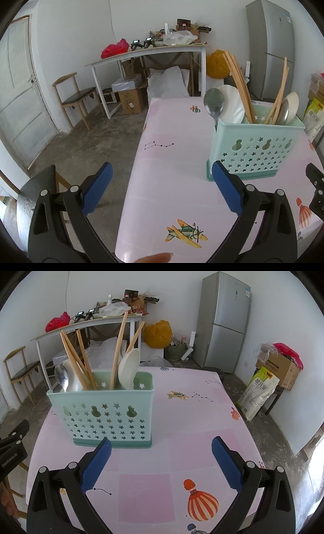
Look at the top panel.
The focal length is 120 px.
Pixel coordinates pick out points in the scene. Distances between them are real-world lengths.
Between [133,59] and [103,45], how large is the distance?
31.12 inches

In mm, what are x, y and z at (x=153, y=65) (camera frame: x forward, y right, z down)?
(1916, -162, -1068)

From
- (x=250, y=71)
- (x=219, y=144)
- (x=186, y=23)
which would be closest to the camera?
(x=219, y=144)

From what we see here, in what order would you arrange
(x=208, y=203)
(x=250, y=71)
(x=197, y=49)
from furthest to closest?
(x=250, y=71) > (x=197, y=49) > (x=208, y=203)

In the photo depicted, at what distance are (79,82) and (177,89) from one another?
138.2cm

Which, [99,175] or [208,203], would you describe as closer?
[99,175]

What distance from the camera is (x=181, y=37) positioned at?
0.788 meters

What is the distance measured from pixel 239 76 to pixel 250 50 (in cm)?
216.7

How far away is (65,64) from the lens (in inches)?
42.88

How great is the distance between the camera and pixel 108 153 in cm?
98.9

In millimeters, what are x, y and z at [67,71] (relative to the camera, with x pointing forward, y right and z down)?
(1157, -1263, -771)

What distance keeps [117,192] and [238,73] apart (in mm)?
852

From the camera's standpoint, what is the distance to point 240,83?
151mm

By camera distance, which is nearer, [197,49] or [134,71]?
[197,49]

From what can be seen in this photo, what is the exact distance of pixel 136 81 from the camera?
1269 millimetres

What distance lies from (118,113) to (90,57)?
109.2cm

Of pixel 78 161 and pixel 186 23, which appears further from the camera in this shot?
pixel 186 23

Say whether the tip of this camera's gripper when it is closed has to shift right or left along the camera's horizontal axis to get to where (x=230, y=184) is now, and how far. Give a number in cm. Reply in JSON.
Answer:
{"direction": "right", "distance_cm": 4.9}

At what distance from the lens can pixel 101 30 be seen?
4.906ft

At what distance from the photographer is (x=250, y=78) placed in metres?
1.596

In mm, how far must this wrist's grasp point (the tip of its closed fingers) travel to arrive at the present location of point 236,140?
108

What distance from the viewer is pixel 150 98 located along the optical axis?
1448 millimetres

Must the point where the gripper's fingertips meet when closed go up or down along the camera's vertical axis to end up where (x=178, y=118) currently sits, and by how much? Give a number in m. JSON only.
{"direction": "up", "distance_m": 0.069}

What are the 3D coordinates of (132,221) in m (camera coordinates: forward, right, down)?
(0.175, -0.055, 0.169)

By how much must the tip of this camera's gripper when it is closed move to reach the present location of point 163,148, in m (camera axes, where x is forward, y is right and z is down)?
(0.185, 0.002, 0.016)

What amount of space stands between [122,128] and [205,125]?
3.388 ft

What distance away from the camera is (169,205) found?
197 mm
